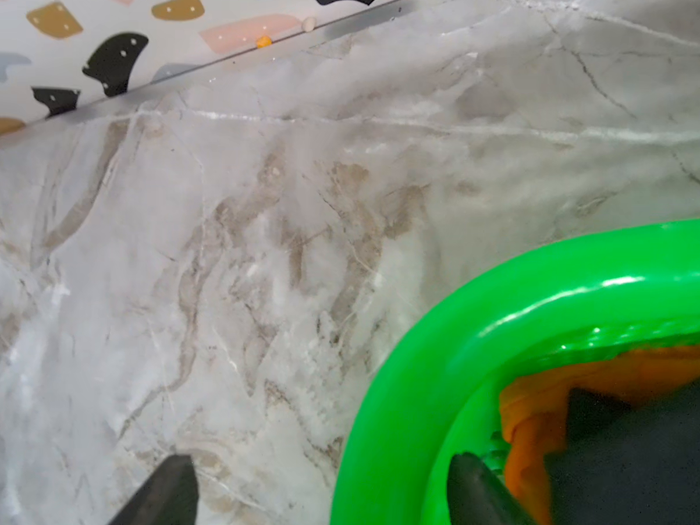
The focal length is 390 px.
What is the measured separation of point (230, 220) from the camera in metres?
0.200

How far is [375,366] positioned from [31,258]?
20.2 cm

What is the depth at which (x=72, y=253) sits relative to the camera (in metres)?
0.210

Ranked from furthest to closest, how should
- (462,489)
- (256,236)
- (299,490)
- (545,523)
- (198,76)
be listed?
1. (198,76)
2. (256,236)
3. (299,490)
4. (545,523)
5. (462,489)

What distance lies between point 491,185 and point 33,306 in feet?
0.818

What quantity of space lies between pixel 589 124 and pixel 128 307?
24.0 cm

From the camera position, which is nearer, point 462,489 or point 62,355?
point 462,489

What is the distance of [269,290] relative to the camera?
19.2 cm

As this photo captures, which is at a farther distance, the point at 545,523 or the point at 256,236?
the point at 256,236

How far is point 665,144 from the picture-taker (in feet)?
0.577

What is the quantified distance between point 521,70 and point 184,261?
0.623 feet

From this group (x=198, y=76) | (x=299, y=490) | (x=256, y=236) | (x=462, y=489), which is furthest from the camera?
(x=198, y=76)

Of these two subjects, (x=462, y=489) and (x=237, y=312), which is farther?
(x=237, y=312)

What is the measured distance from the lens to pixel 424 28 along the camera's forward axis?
201 mm

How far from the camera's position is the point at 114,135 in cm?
21.8

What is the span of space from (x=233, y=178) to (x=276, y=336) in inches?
3.20

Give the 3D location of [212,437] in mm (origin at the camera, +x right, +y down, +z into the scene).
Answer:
(-66, 78, 185)

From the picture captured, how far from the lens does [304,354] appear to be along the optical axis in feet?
0.606

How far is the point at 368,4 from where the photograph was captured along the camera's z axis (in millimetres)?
224

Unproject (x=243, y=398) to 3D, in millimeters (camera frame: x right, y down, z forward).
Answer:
(-51, 61, 186)

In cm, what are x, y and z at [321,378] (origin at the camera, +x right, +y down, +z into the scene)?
(-1.4, 5.0, 18.2)

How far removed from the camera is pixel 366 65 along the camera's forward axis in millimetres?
203

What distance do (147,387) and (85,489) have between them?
0.180 ft
